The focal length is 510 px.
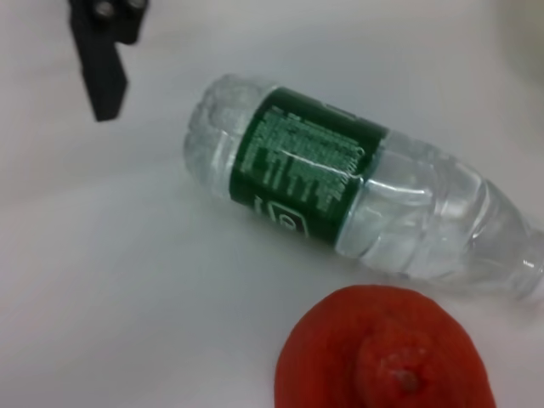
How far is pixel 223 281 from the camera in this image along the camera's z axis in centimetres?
25.3

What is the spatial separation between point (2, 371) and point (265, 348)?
12.4cm

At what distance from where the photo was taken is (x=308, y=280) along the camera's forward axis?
0.251m

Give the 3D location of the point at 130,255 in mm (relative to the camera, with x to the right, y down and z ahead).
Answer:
(-75, 26, 262)

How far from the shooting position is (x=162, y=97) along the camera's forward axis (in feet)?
0.989

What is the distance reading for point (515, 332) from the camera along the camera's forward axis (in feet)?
0.772

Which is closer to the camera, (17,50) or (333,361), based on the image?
(333,361)

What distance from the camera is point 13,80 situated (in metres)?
0.313

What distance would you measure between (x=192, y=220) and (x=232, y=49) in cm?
11.3

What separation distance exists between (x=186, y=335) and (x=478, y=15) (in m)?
0.249

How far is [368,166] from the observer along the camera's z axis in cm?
20.8

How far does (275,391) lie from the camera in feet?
0.726

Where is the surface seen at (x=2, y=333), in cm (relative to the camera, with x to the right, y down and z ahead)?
(-13.2, 6.2, 25.0)

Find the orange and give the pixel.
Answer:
(374, 350)

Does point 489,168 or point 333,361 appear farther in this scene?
point 489,168

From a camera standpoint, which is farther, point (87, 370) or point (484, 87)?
point (484, 87)

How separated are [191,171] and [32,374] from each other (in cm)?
11.9

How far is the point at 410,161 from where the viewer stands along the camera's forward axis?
0.213 m
